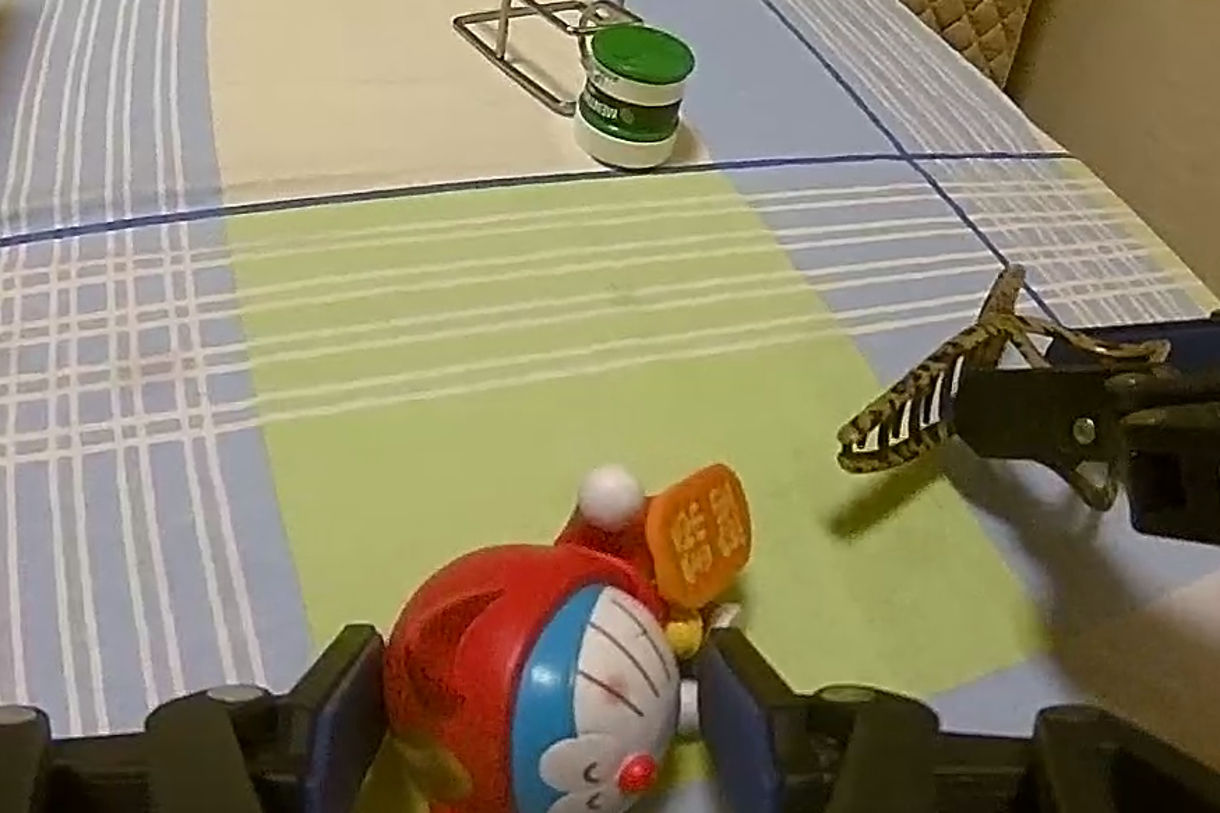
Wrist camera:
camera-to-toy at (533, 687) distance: 13.0 centimeters
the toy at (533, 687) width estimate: 4.0 centimeters
